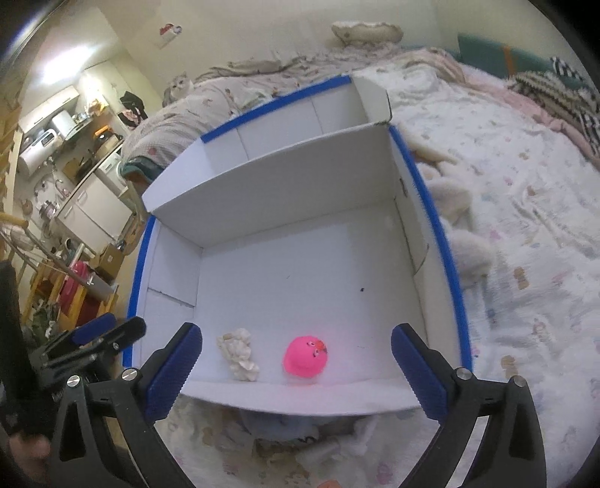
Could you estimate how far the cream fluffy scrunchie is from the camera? 25.4 centimetres
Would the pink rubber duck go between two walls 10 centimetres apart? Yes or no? yes
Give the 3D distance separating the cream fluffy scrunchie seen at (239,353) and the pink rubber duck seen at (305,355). 9.0 centimetres
